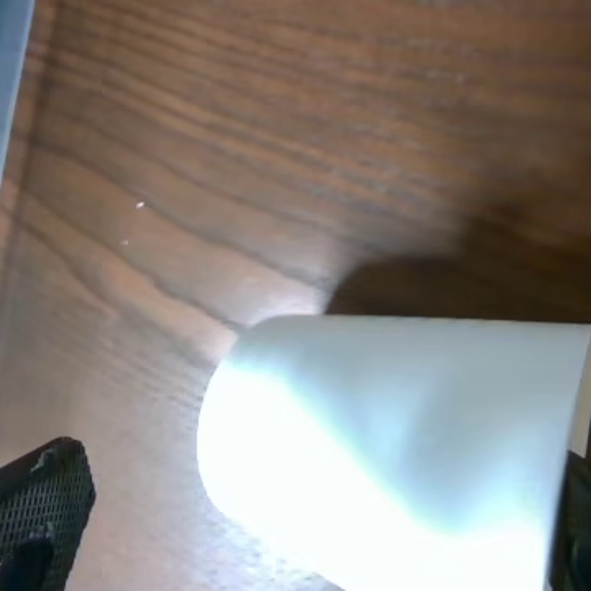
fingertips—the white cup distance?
It's 2.1 cm.

